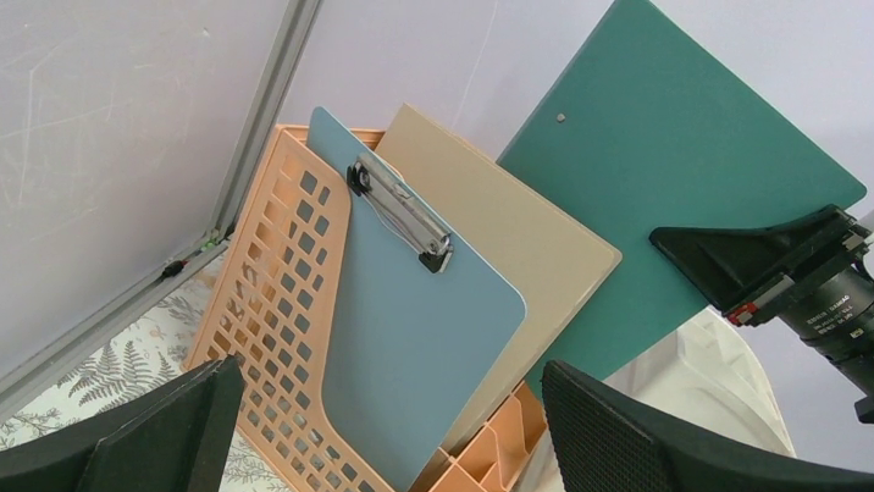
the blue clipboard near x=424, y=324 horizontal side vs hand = right
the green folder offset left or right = right by 20.9 cm
